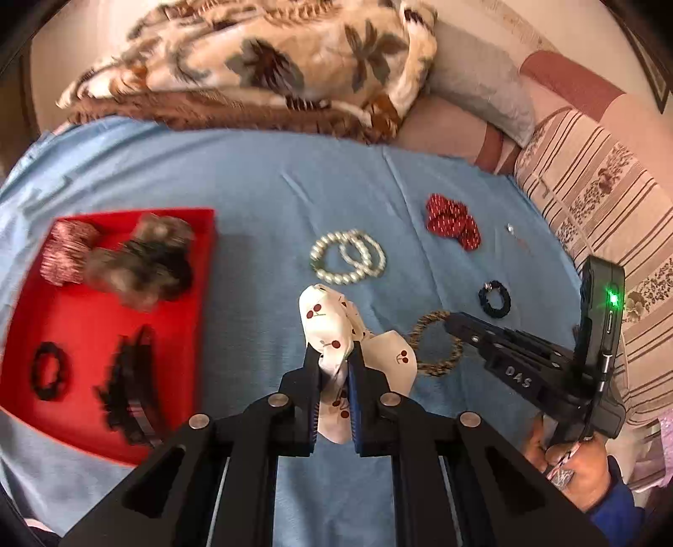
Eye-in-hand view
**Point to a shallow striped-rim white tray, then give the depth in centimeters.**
No shallow striped-rim white tray in view, so I can't say.

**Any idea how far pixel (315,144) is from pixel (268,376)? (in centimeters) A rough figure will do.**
40 centimetres.

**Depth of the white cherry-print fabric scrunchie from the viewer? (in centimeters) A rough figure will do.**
11 centimetres.

